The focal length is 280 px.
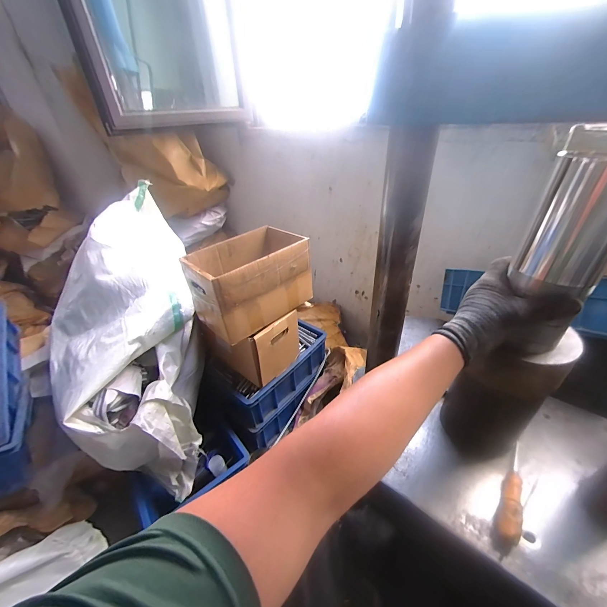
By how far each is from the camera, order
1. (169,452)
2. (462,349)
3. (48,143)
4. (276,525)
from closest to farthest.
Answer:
(276,525) → (462,349) → (169,452) → (48,143)

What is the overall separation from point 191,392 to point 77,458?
1.098 feet

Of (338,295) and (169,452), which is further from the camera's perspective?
(338,295)

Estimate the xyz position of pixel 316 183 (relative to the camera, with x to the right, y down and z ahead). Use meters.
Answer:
(0.055, -0.507, 1.185)

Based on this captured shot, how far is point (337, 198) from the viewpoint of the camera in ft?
3.751

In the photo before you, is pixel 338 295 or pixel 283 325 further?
pixel 338 295

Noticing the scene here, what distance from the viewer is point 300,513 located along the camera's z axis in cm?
23.0

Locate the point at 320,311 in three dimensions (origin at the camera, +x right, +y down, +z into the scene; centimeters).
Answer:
(7.8, 3.8, 131.4)

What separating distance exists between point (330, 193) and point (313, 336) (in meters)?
0.590

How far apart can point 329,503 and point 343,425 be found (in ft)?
0.211

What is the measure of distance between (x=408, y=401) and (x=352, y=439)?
0.268ft

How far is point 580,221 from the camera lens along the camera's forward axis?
312 mm

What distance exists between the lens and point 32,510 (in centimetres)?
71.5

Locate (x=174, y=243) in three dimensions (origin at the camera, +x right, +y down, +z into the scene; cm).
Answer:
(-52.5, -24.6, 114.0)

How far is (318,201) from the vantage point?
3.992 feet

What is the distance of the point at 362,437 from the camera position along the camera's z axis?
0.258 m

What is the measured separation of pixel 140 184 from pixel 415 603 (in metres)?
1.331

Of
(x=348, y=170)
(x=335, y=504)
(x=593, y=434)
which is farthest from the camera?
(x=348, y=170)

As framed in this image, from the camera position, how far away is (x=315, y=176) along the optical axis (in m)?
1.175

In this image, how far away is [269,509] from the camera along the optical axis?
22.0 centimetres

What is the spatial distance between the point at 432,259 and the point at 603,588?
33.60 inches

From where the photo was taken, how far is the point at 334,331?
1.266 m
